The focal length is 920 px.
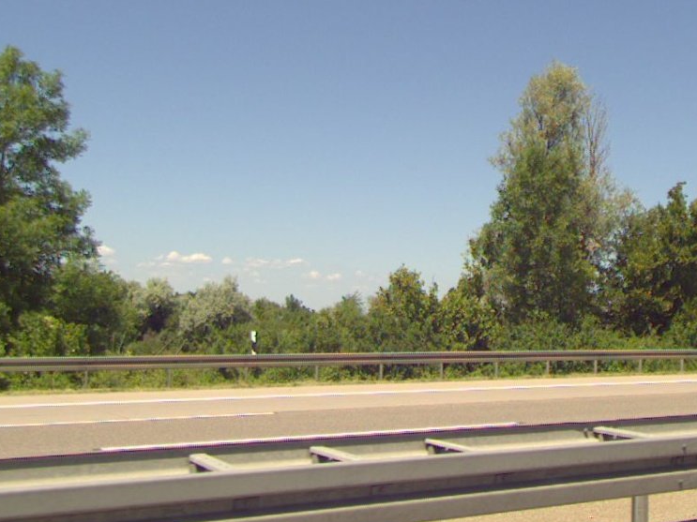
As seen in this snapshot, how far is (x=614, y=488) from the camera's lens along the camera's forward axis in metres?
4.86

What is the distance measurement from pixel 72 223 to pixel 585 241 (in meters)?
19.6

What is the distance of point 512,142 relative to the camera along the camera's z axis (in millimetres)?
40372

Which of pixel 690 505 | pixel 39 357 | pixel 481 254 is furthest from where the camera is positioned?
pixel 481 254

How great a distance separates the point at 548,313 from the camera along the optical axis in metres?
32.4

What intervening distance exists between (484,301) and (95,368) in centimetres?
1340

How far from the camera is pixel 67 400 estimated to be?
16.8 metres

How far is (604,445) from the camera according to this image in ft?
15.7

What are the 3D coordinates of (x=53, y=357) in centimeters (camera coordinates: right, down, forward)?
(-665, 212, 2122)

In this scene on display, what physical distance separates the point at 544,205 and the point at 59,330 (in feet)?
55.7

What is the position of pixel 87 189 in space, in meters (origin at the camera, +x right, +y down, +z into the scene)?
(-7.91, -2.08, 28.65)

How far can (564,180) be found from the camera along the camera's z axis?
32.7 metres

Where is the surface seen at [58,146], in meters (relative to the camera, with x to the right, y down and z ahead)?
(-9.13, -3.45, 29.78)

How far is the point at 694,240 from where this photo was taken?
3524 cm

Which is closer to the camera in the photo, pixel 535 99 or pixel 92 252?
pixel 92 252

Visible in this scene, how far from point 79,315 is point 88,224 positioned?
9.12 feet

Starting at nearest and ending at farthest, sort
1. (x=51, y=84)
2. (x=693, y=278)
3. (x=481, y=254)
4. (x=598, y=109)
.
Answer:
(x=51, y=84) < (x=693, y=278) < (x=481, y=254) < (x=598, y=109)

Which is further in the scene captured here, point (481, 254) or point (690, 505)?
point (481, 254)

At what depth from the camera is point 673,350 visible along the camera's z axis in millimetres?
30762

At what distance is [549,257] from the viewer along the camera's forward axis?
3213cm

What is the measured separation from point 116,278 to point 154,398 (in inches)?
465

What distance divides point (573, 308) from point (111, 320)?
15.9 meters

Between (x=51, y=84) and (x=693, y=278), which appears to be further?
(x=693, y=278)
